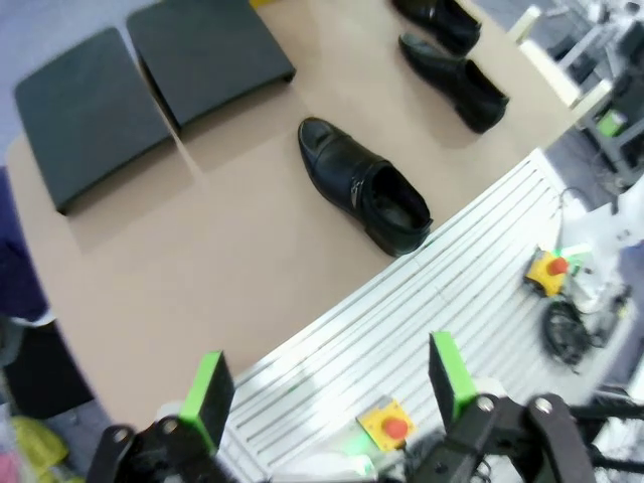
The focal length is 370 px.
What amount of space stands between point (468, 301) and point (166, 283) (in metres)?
0.58

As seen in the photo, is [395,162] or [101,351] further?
[395,162]

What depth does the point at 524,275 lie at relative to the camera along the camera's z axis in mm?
760

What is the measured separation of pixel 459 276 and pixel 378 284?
18.2cm

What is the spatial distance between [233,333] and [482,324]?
0.51m

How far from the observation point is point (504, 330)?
0.72 m

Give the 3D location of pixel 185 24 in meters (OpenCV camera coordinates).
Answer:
(-0.230, -0.373, 0.504)

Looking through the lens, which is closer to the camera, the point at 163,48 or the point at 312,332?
the point at 163,48

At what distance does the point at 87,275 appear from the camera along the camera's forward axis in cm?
47.5

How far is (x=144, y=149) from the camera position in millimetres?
475

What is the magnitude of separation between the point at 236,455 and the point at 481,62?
0.98m

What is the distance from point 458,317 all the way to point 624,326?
586 mm

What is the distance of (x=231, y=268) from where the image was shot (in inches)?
20.48

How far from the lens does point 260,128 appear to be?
58.7 centimetres

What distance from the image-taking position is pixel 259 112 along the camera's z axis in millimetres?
595

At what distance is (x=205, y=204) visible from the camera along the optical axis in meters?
0.54

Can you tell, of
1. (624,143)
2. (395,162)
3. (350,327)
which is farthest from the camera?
(624,143)

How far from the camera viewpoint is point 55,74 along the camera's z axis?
1.420ft

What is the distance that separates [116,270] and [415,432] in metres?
0.60

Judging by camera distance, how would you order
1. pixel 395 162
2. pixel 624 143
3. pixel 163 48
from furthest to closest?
pixel 624 143 > pixel 395 162 > pixel 163 48

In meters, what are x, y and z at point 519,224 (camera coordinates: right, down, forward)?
(0.473, -0.054, 0.793)

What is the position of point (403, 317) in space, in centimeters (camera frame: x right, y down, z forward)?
(15.4, 13.6, 68.8)
